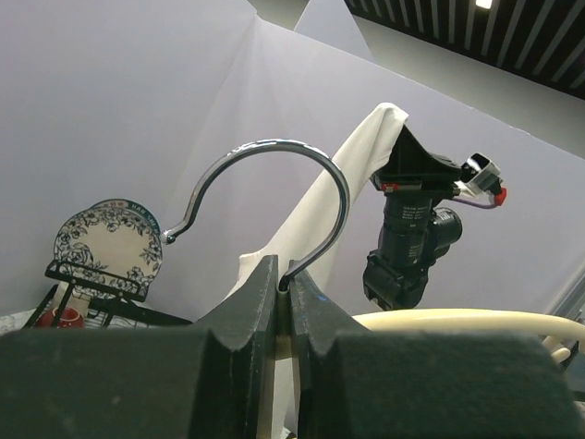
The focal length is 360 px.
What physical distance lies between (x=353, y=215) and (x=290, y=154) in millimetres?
241

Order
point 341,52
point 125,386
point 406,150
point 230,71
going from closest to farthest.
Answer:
1. point 125,386
2. point 406,150
3. point 341,52
4. point 230,71

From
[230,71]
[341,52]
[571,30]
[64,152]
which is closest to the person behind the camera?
[64,152]

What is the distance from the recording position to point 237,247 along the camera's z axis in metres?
1.079

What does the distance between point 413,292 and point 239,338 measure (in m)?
0.473

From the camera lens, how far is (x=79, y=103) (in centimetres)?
79.1

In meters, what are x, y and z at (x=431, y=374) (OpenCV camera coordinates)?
(0.012, 0.013, 0.031)

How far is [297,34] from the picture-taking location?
980 millimetres

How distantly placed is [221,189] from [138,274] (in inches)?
15.10

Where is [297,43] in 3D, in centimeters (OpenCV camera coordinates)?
(1.2, -47.5, 98.0)

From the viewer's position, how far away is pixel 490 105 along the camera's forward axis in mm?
3286

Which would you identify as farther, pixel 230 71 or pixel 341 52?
pixel 230 71

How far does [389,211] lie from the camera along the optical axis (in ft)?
1.539

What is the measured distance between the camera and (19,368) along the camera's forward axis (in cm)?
3.1

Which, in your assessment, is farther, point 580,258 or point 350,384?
point 580,258

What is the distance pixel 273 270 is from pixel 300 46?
0.976 m

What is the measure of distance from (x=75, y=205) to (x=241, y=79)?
57.2 cm

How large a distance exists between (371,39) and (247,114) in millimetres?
3229

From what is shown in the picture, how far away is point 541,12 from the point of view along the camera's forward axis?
237.5 centimetres

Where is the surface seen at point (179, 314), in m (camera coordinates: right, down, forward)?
(-0.369, 0.312, 1.175)

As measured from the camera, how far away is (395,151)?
0.429 metres

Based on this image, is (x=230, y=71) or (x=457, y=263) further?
(x=230, y=71)

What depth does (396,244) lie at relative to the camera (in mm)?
483
